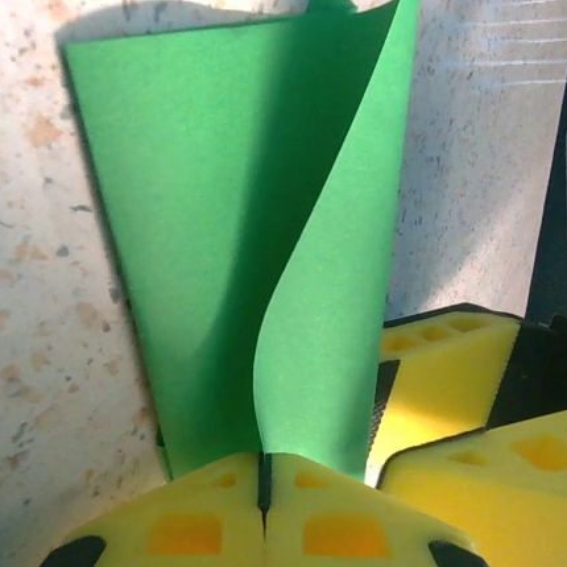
Distance of the paper seen at column 234, row 215 from the lens, in inches? Round it. -> I'd say 3 in.
What would it take, sideways and vertically, for the arm to point at the paper seen at column 234, row 215, in inches? Round it. -> Shift 0 in left and 2 in up.
